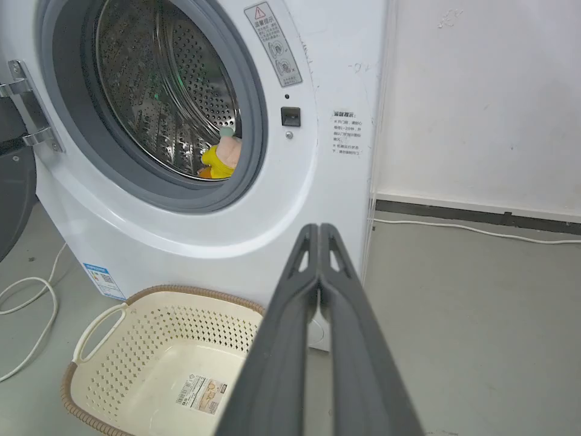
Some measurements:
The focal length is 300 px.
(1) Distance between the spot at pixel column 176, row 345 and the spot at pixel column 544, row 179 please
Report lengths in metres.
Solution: 1.02
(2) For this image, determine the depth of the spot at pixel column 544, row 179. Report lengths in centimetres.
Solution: 75
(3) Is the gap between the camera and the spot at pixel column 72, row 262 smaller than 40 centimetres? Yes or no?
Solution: no
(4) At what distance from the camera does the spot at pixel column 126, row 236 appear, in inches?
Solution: 22
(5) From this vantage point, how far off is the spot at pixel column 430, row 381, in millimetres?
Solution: 545
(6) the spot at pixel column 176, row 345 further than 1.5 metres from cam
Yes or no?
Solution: no
